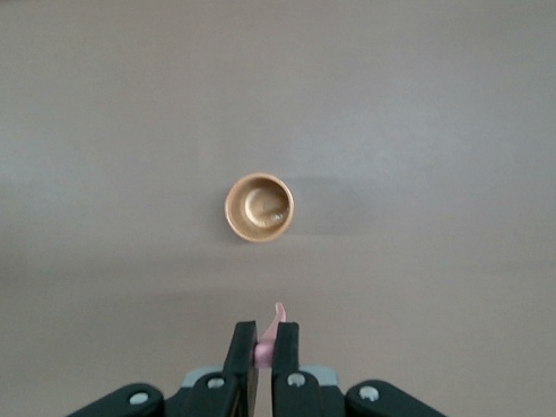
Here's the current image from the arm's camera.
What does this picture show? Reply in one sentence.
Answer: A small gold-brown round cup sits on a plain grey surface, seen from above, while a black gripper at the bottom edge holds a small pink object.
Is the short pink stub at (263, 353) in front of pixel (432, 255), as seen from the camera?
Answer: Yes.
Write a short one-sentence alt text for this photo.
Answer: A black gripper holds a pink item near a small round cup on a bare grey surface.
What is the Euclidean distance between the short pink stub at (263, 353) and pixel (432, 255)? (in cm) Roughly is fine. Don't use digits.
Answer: Fifty-three centimetres.
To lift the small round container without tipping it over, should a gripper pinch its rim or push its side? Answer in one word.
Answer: Pinch
